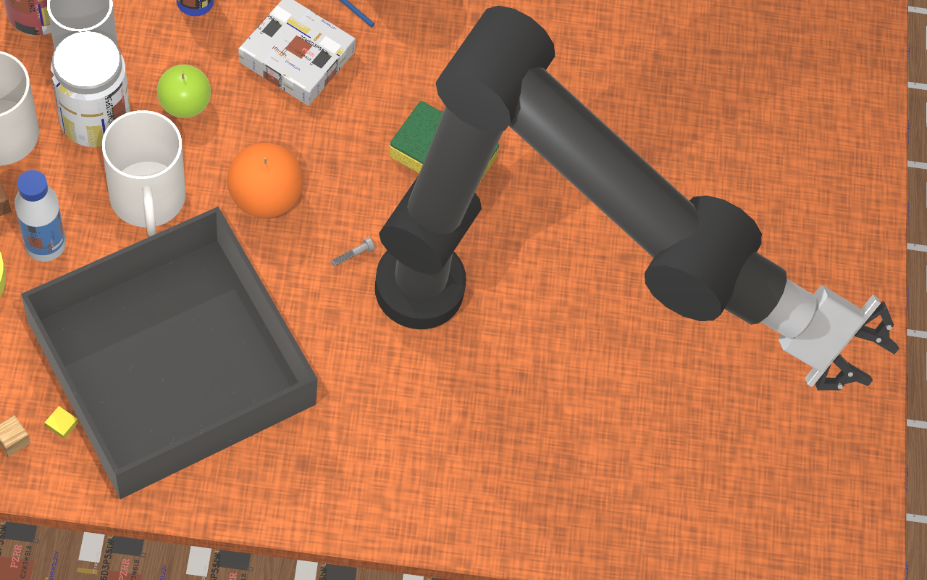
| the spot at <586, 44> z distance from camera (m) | 2.3 |
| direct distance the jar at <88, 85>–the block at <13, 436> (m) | 0.4 |
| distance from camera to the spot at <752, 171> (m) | 2.3 |
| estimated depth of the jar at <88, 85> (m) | 2.1 |
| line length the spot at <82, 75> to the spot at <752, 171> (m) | 0.8 |
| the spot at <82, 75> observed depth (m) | 2.1 |
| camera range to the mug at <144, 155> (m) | 2.2 |
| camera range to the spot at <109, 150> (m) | 2.1 |
